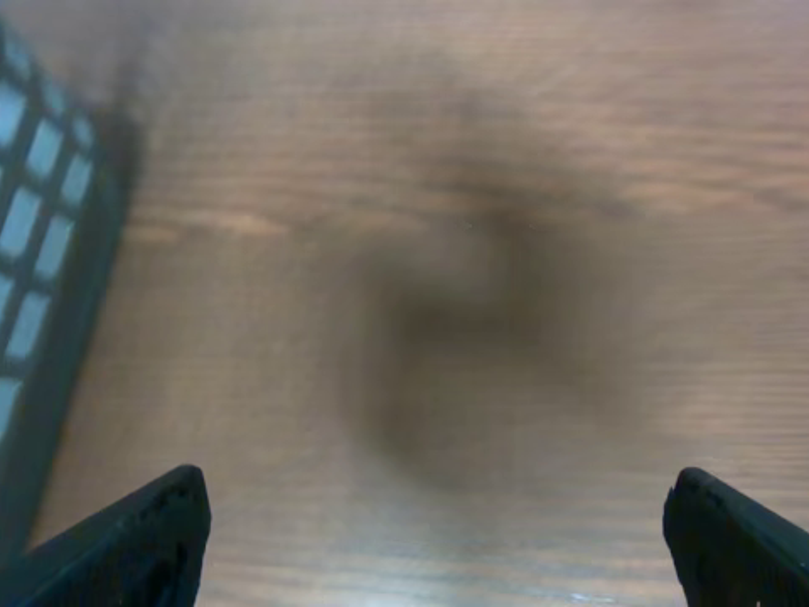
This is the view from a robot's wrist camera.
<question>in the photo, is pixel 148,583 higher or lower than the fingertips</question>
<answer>In the photo, pixel 148,583 appears lower than the fingertips.</answer>
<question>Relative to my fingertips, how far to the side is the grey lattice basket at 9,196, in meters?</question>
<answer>Just about 0.165 meters left.</answer>
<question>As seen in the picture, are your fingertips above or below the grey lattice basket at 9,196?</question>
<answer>In the picture, the fingertips are below the grey lattice basket at 9,196.</answer>
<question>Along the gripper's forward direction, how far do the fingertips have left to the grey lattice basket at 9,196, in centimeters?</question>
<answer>Still 13.7 centimeters.</answer>
